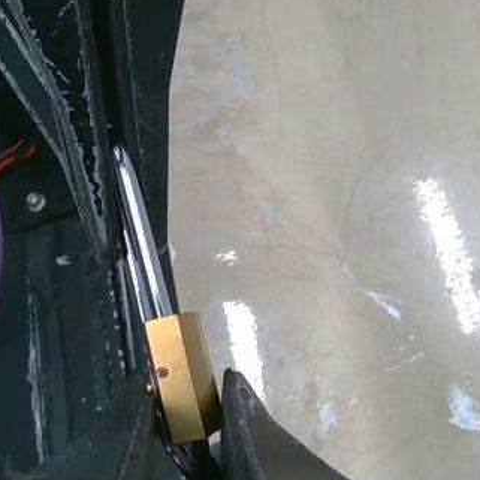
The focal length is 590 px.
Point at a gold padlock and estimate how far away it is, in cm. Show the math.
Pixel: (187, 388)
Opposite edges: (169, 315), (200, 440)
Size in pixels = √((200 - 169)² + (440 - 315)²) = 129 px
True size ≈ 2.7 cm
Distance = focal length × true size / size in pixels = 590 × 2.7 / 129 = 12.3 cm
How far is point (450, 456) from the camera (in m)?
0.291
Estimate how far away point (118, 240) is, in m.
0.136
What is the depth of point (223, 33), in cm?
42.0
